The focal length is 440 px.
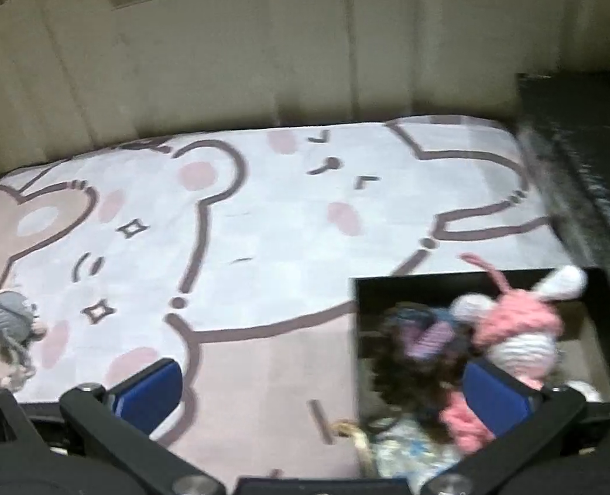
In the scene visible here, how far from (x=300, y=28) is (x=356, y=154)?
150mm

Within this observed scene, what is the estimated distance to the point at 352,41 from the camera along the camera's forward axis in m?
0.434

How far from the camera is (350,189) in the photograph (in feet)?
1.411

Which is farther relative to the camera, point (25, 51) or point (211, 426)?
point (25, 51)

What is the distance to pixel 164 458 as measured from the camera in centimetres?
6.2

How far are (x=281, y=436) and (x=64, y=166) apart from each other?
0.449 metres

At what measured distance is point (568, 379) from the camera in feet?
0.917

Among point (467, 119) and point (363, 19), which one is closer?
point (363, 19)

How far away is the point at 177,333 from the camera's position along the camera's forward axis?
341 millimetres

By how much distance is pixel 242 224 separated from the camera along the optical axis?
0.413 meters

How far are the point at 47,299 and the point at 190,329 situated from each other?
0.554ft

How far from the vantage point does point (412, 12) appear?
15.86 inches

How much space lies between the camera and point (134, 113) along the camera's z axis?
49.9 cm

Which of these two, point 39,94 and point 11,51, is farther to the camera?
point 39,94

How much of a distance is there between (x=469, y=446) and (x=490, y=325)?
0.074 m

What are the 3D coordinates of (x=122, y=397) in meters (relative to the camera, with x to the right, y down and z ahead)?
(-0.044, 0.035, 0.093)

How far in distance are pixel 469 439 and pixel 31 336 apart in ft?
1.250

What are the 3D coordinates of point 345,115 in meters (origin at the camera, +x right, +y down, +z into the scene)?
(0.048, -0.159, 0.507)

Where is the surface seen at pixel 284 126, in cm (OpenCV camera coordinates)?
(-2.6, -14.8, 52.0)

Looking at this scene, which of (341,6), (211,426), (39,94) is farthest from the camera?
(39,94)

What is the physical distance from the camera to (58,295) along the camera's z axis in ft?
1.245

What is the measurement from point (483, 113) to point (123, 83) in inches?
17.38

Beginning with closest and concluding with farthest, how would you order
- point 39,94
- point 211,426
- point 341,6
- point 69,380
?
point 211,426
point 69,380
point 341,6
point 39,94
